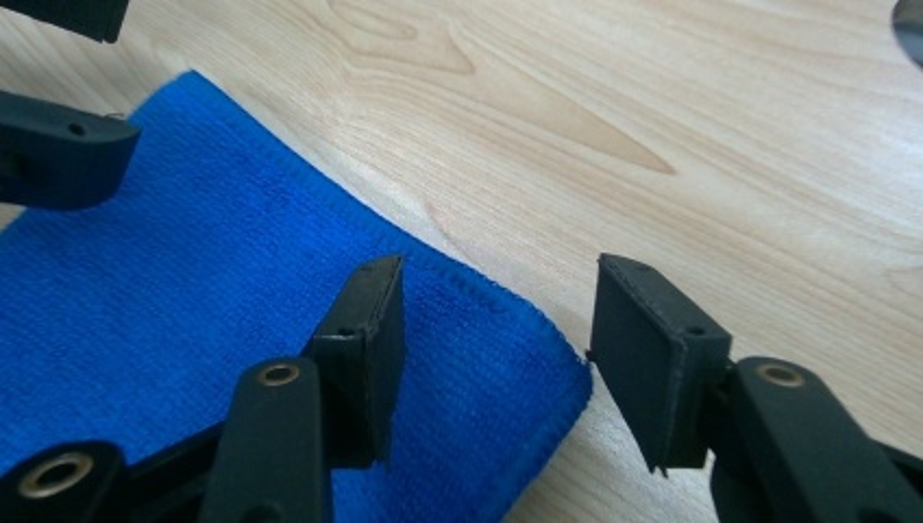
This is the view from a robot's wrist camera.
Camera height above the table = 13 cm.
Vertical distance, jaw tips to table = 2 cm.
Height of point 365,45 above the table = 0 cm.
